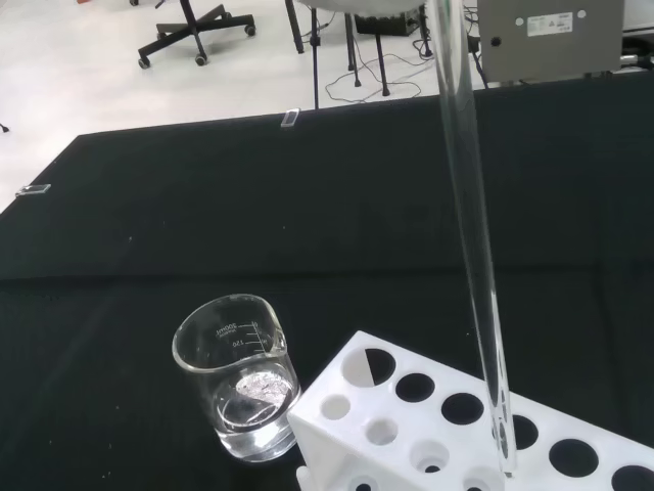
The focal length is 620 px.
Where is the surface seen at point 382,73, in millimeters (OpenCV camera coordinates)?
(218, -719, 2590)

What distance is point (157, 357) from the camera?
53.5 cm

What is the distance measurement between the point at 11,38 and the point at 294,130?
15.007 ft

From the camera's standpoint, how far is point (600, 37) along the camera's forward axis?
2016mm

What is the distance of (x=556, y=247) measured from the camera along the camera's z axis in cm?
53.7

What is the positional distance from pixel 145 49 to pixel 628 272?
3383mm

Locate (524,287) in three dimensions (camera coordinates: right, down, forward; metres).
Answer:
(0.157, 0.033, 0.507)

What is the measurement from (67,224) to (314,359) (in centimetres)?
41.0

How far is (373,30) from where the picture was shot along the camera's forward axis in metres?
2.935

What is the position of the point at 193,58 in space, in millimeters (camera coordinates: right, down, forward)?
(-738, -1018, 3399)

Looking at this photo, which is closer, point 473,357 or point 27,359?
point 473,357

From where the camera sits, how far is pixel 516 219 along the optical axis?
57.8 cm

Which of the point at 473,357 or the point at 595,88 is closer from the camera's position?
the point at 473,357

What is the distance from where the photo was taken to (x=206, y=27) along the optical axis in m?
3.486

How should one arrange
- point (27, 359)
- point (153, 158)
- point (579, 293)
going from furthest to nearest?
1. point (153, 158)
2. point (27, 359)
3. point (579, 293)

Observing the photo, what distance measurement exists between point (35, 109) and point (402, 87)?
1983 millimetres

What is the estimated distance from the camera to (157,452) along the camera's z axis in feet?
1.495

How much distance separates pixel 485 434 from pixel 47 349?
0.426 meters

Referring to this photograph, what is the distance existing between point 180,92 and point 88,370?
8.898 feet

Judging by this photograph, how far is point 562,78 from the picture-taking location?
2.133 metres

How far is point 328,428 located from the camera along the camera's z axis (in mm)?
331

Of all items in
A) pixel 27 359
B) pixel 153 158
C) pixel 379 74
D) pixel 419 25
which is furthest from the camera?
pixel 419 25

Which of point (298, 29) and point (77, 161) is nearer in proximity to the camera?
point (77, 161)
